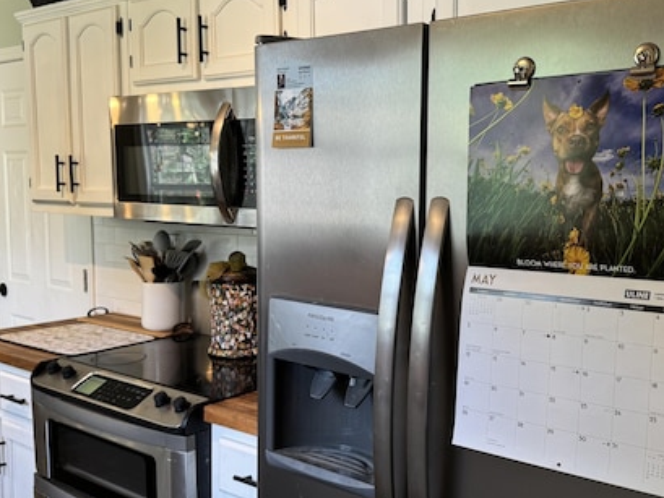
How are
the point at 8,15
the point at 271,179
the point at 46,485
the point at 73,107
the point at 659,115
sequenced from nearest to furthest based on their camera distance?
the point at 659,115 < the point at 271,179 < the point at 46,485 < the point at 73,107 < the point at 8,15

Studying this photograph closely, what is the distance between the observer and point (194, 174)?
2.30 metres

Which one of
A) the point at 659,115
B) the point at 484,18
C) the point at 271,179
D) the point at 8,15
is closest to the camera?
the point at 659,115

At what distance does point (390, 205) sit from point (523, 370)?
370 mm

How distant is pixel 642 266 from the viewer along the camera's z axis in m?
0.95

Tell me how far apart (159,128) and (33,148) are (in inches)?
36.2

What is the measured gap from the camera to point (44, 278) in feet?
12.0

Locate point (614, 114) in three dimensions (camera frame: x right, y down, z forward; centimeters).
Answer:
(40, -19, 97)

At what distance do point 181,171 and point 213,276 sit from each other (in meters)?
0.37

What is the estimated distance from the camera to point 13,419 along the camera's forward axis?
2.54 metres

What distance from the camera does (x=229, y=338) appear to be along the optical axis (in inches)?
92.5

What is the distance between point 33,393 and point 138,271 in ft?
2.13

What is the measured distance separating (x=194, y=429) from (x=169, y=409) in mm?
93

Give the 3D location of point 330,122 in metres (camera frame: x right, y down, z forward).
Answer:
(0.00, -0.24, 1.33)

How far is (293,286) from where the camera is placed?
1412 mm

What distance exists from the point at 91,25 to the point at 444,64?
192cm

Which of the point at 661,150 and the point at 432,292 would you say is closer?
the point at 661,150

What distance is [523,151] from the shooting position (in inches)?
41.8

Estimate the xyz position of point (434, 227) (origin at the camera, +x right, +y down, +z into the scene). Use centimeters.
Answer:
(17, -3, 115)

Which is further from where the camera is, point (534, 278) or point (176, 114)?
point (176, 114)

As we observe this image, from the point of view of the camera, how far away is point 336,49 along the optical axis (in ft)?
4.33

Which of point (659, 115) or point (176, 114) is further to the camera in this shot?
point (176, 114)

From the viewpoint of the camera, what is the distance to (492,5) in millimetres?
1636
